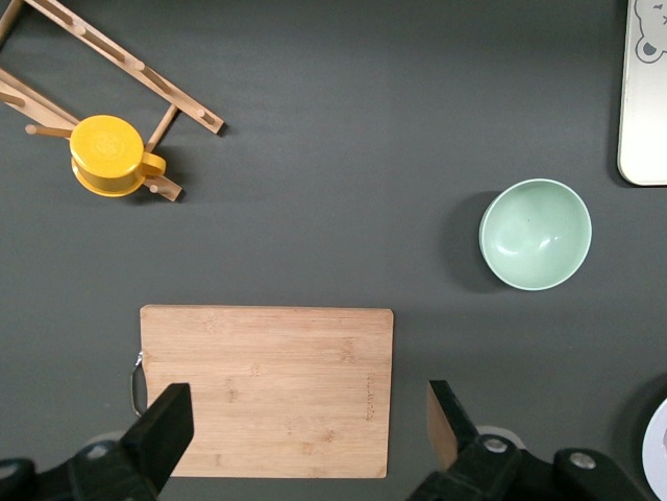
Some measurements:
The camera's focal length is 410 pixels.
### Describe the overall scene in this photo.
A dark grey surface holds several kitchen items seen from above, including a wooden cutting board, a pale green bowl and a yellow mug on a wooden peg rack. Part of a white object with a cartoon animal drawing shows at the top right, and the edge of a round white item is at the lower right. Two black gripper fingers reach in from the bottom.

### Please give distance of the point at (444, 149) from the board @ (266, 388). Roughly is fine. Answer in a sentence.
Taking depth into account, the point at (444, 149) and the board @ (266, 388) are 392 millimetres apart.

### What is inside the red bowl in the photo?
The bowl is pale green, and it's empty.

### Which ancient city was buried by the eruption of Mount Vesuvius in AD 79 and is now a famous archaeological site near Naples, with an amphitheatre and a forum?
The city was Pompeii.

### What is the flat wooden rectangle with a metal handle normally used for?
Chopping food on

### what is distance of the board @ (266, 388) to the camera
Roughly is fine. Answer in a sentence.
The board @ (266, 388) lies at roughly 540 millimetres from the camera.

